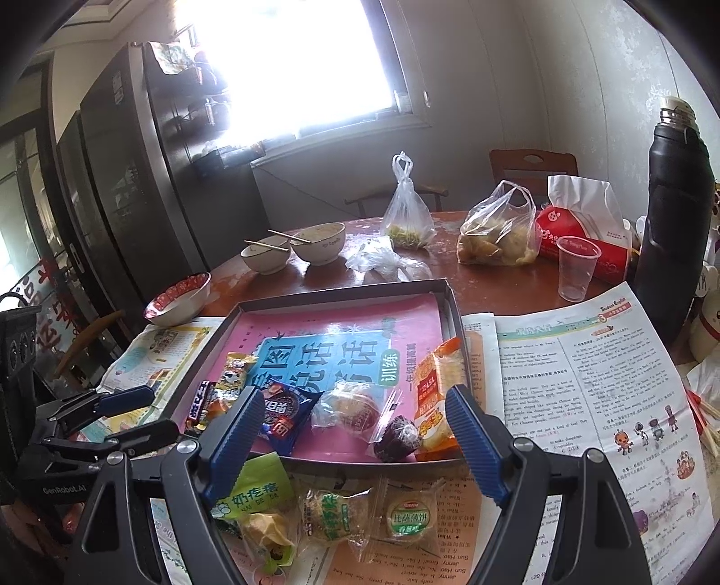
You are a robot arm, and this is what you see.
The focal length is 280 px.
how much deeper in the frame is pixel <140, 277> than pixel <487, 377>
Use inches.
29.0
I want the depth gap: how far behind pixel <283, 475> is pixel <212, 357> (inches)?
6.2
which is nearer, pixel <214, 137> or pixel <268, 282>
pixel <268, 282>
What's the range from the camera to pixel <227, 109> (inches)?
32.2
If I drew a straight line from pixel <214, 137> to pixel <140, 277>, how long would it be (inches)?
28.0
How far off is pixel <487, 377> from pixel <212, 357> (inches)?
13.0
